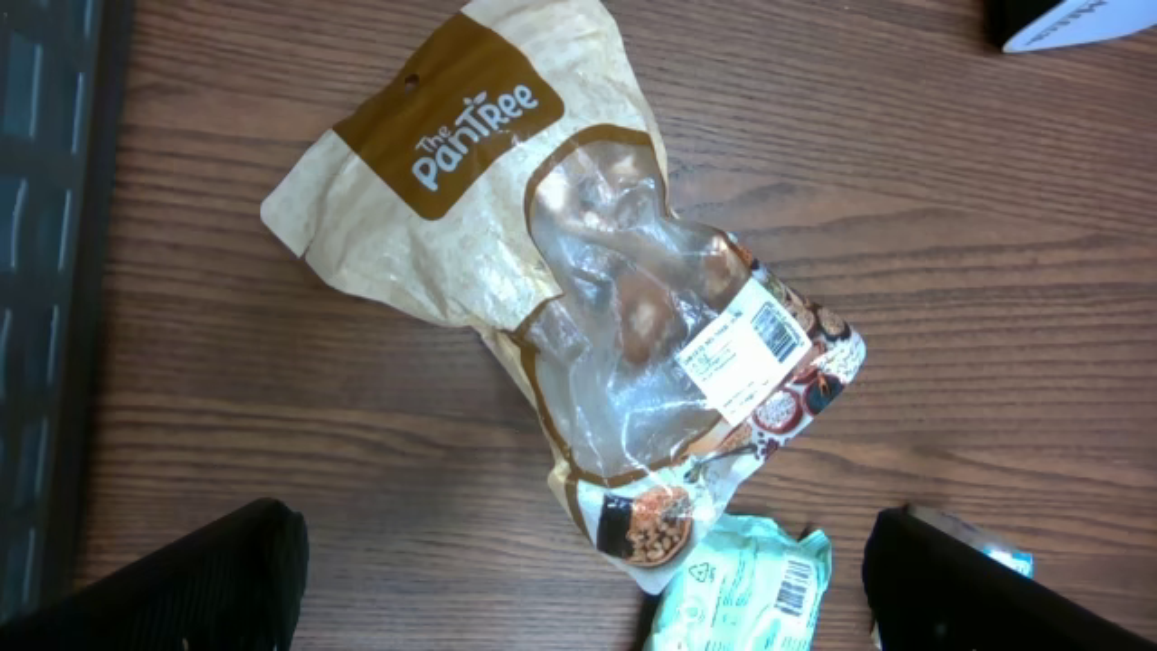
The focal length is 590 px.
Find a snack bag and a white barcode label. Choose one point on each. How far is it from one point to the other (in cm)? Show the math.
Snack bag: pixel (472, 208), depth ~ 19.9 cm
White barcode label: pixel (749, 346), depth ~ 23.3 cm
Difference across the image ~ 11.4 cm
Depth difference = 23.3 - 19.9 = 3.4 cm
Total distance = sqrt(difference across the image**2 + depth difference**2) = sqrt(11.4**2 + 3.4**2) = 11.9 cm
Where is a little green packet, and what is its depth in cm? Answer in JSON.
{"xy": [745, 590], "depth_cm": 25.8}
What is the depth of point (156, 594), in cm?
6.6
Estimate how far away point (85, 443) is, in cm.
22.8
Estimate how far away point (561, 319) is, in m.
0.213
